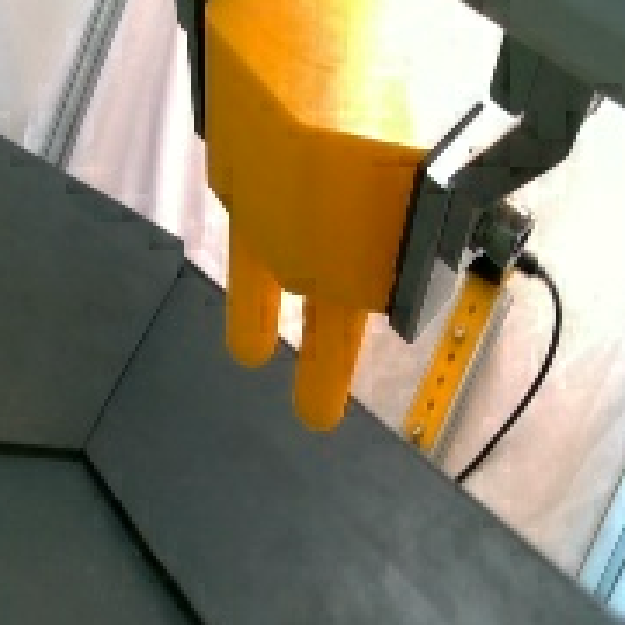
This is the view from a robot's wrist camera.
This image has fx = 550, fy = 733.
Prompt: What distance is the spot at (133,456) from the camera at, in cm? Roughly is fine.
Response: Somewhere near 47 cm.

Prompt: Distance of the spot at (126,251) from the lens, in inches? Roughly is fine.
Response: It's about 22 in away.

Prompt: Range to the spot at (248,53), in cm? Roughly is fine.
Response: Roughly 13 cm from the viewpoint.

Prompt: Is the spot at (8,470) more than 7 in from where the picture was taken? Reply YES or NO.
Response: YES

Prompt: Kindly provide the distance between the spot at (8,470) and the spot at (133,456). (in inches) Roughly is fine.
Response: Close to 4 in.

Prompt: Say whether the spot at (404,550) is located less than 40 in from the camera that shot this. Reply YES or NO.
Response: YES

